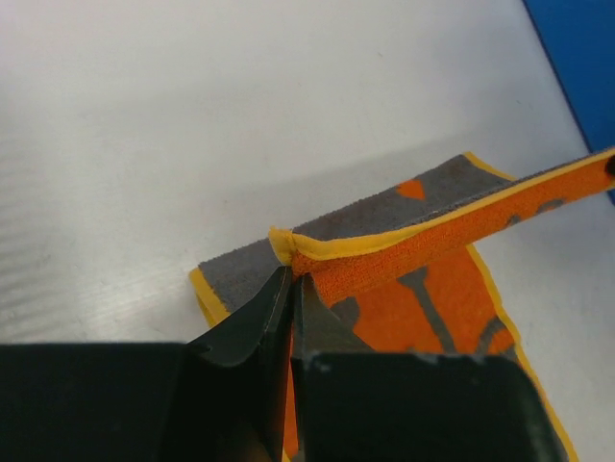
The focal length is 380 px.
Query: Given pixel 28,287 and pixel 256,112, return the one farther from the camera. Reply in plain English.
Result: Pixel 256,112, by depth.
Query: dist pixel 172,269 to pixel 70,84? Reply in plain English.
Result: Around 0.157 metres.
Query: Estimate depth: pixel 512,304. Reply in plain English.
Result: 0.368 metres, roughly.
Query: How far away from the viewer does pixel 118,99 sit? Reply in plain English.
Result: Around 0.286 metres.
